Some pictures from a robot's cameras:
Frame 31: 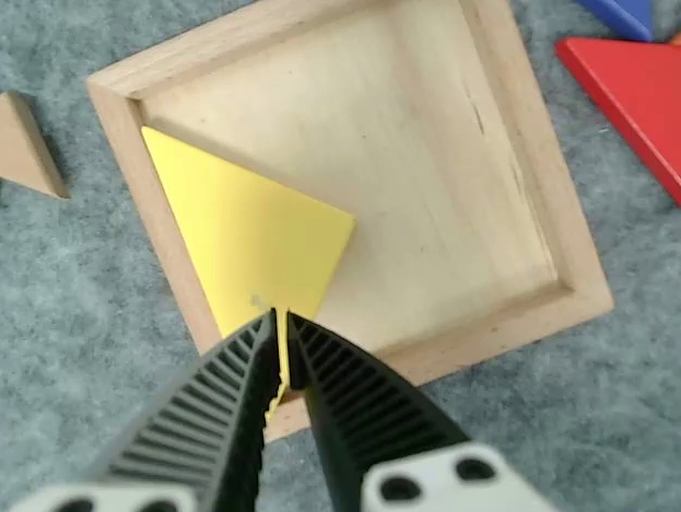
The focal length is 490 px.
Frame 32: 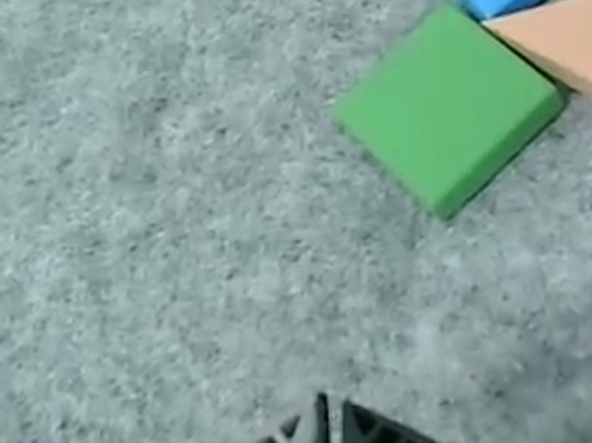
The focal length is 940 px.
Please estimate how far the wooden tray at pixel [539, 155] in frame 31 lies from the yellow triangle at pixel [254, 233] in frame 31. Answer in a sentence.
The wooden tray at pixel [539, 155] in frame 31 and the yellow triangle at pixel [254, 233] in frame 31 are 8.6cm apart.
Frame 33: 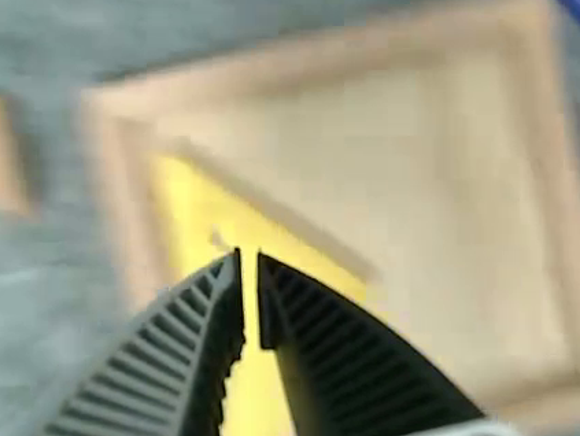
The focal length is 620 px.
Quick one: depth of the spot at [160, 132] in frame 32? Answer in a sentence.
The estimated depth of the spot at [160, 132] in frame 32 from the camera is 23.4cm.
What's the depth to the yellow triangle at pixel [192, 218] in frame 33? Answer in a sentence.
Looking through the camera, the yellow triangle at pixel [192, 218] in frame 33 is about 16.4cm away.
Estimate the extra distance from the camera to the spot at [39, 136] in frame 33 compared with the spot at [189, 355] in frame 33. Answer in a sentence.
Taking the spot at [189, 355] in frame 33 as the reference, the spot at [39, 136] in frame 33 is farther away by 7.5cm.
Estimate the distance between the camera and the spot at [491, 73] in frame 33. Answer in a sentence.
Along the camera's viewing axis, the spot at [491, 73] in frame 33 is 16.4cm out.
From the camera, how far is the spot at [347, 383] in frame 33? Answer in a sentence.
Measured from the camera, the spot at [347, 383] in frame 33 is 9.3cm away.
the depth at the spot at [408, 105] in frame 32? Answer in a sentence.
In camera coordinates, the spot at [408, 105] in frame 32 has a depth of 19.7cm.
